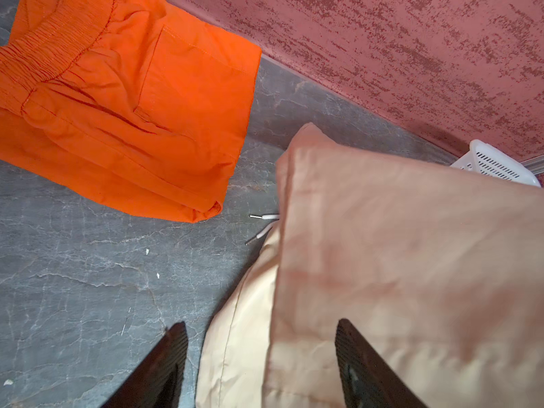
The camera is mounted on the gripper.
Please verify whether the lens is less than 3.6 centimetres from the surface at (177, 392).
nope
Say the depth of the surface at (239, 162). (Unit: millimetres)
350
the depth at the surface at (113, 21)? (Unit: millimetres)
285
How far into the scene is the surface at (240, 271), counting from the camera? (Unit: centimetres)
30.4
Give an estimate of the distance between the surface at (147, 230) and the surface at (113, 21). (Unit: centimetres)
25.6
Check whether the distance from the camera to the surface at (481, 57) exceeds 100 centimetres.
nope
